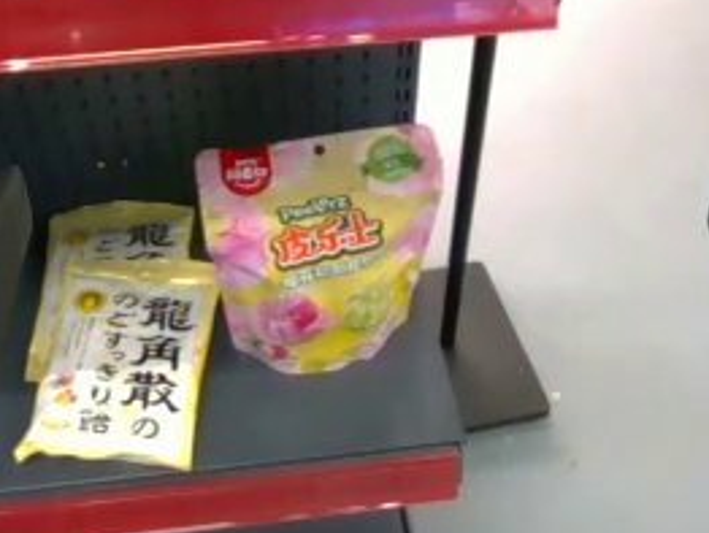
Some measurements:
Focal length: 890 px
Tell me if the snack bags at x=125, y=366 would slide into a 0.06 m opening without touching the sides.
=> no
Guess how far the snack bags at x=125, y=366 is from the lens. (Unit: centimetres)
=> Roughly 70.8 cm from the viewpoint.
